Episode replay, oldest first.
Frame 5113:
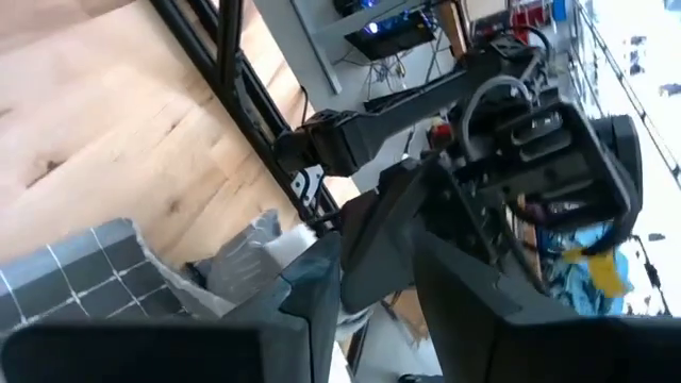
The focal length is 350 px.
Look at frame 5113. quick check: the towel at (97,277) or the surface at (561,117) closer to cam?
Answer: Closer: the surface at (561,117)
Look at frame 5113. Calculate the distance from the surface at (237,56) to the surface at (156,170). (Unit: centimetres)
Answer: 16.4 cm or so.
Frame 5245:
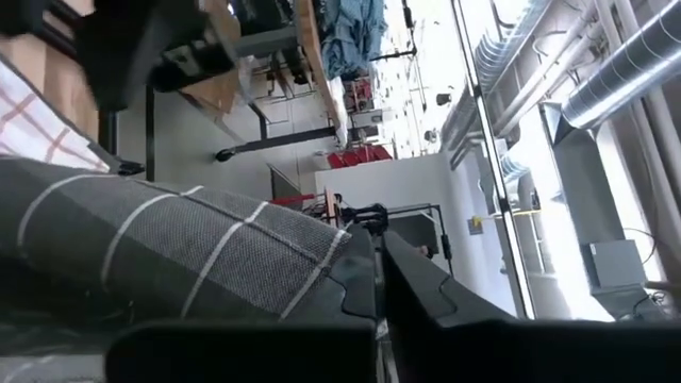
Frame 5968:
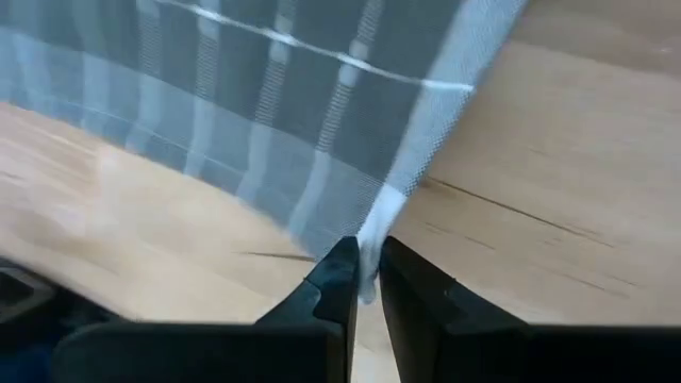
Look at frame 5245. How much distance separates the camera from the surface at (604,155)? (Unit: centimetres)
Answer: 255.6 cm, roughly.
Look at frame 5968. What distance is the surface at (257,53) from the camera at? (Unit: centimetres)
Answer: Looks like 13.5 cm.
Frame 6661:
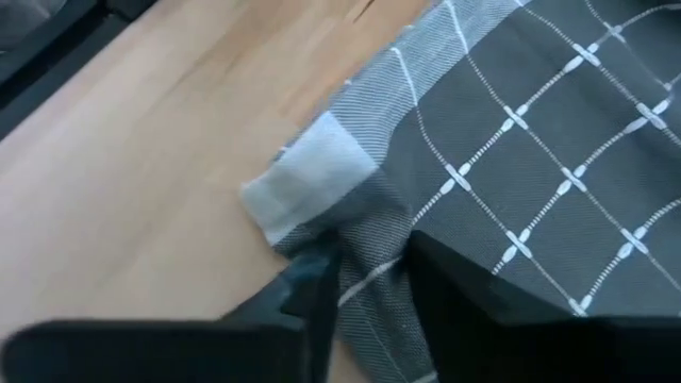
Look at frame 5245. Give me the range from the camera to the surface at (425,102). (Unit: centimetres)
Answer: The depth is 476.2 cm.
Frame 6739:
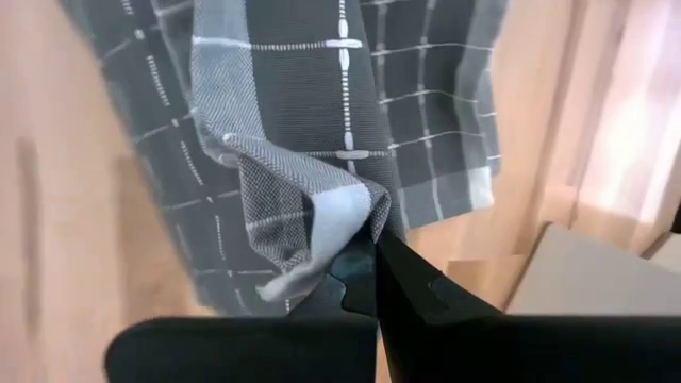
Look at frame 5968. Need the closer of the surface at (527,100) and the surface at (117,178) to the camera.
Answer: The surface at (527,100) sits closer.
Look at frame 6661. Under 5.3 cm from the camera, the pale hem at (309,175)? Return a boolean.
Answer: false
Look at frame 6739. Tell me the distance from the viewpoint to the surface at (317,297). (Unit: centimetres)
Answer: Roughly 6.6 cm from the viewpoint.
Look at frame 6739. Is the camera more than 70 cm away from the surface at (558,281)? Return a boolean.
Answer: false
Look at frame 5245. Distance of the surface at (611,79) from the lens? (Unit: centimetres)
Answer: Looks like 199.9 cm.
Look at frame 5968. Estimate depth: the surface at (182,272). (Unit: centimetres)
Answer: Depth: 17.5 cm.
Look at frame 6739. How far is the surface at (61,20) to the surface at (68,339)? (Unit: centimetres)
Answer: I get 21.3 cm.
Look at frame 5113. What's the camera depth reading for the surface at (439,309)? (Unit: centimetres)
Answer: 8.6 cm from the camera.
